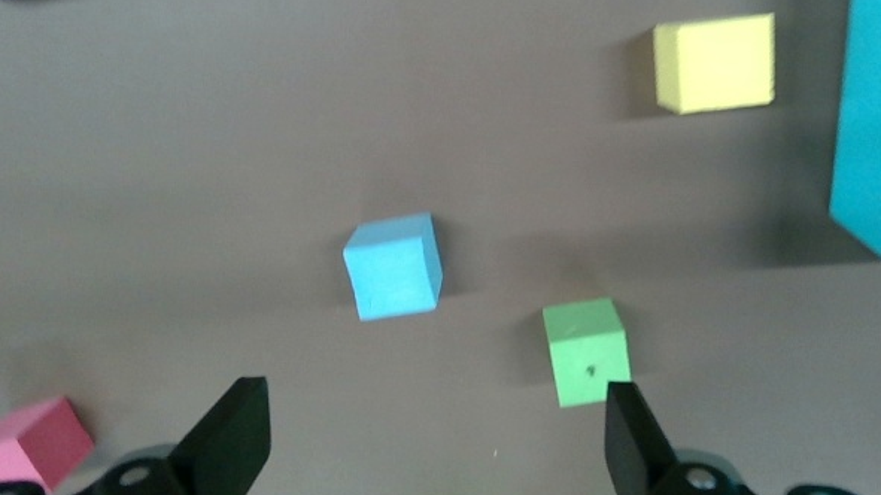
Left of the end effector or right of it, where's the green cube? Right
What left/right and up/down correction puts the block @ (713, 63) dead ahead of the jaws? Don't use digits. One hundred seventy-two millimetres right / one hundred fifteen millimetres up
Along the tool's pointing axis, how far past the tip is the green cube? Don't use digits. Two hundred ninety-four millimetres
